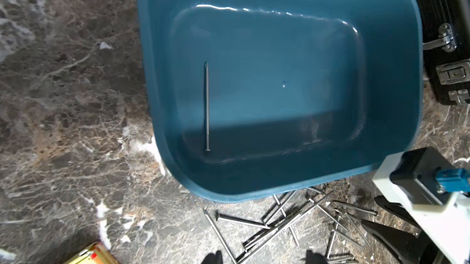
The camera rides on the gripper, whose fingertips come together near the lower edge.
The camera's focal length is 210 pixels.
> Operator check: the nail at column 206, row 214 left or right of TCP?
Left.
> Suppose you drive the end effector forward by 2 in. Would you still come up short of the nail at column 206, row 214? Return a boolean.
True
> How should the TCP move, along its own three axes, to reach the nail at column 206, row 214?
Left: 2.2 in, down: 2.3 in and forward: 3.5 in.
